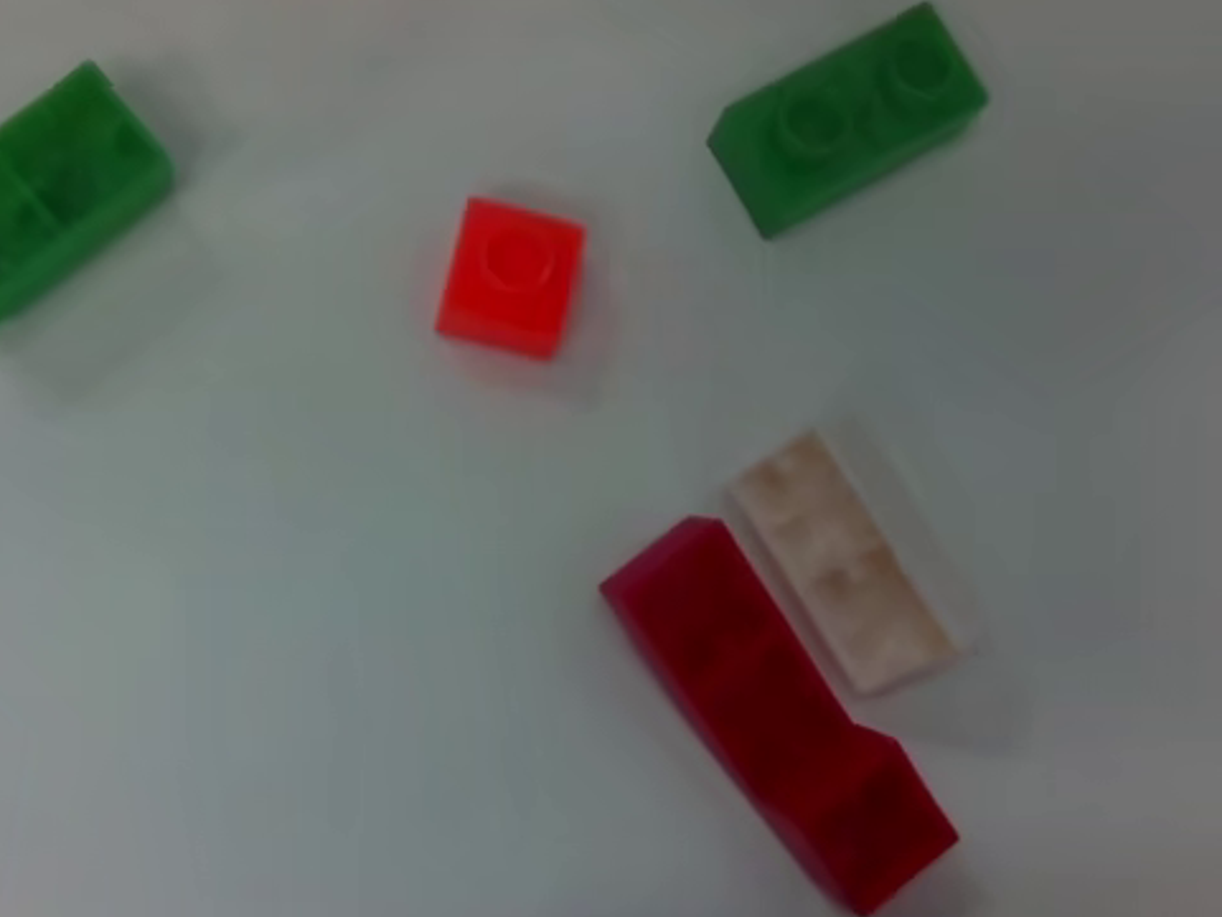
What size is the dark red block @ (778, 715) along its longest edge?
around 2.0 inches
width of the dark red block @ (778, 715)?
around 0.6 inches
